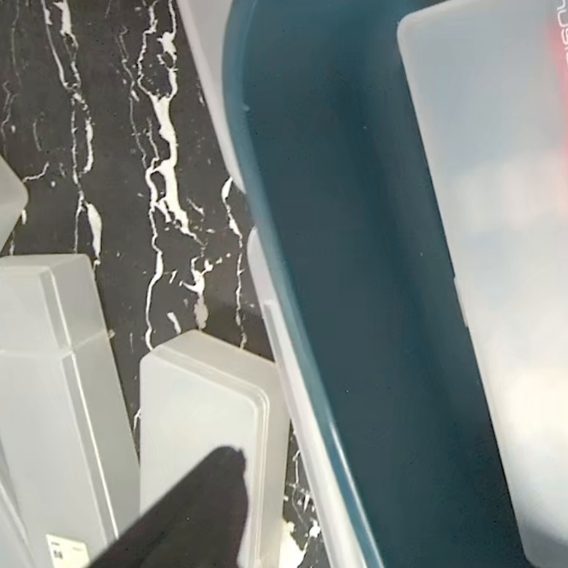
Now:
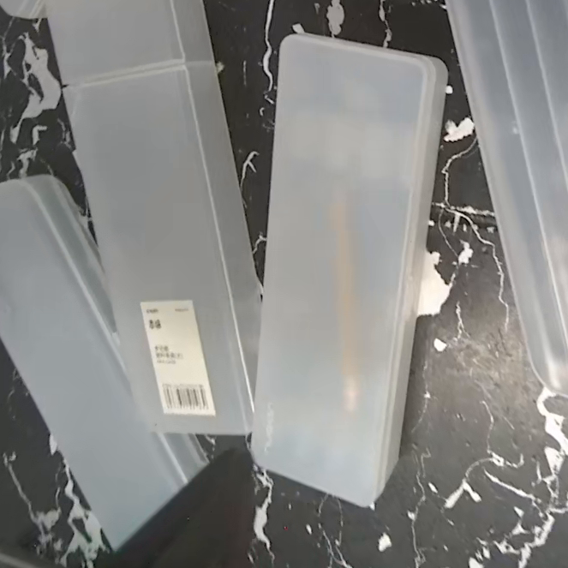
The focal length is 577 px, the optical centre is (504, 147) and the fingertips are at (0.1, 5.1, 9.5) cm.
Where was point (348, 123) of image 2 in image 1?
[198, 432]
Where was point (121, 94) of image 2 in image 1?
[22, 366]
